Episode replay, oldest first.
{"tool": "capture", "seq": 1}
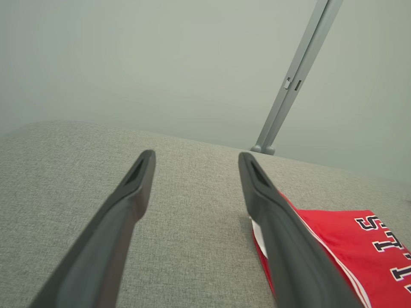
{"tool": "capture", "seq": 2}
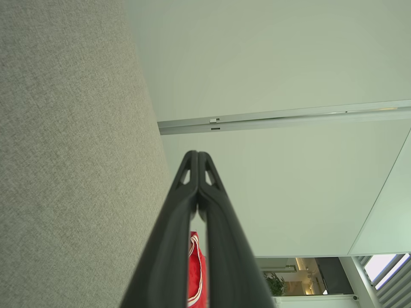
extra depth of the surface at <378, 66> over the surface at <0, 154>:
53 centimeters.
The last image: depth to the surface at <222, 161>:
85 centimeters.
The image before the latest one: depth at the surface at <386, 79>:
66 centimeters.
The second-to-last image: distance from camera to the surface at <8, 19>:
46 centimeters.
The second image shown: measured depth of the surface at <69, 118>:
18 centimeters.
